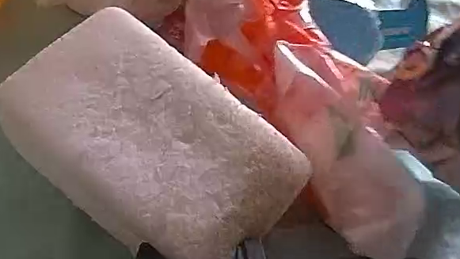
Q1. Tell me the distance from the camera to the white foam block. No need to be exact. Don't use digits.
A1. One hundred twenty-four millimetres

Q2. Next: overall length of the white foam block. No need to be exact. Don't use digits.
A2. Seventy-six millimetres

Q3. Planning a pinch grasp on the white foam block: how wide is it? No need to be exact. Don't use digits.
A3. Forty-nine millimetres

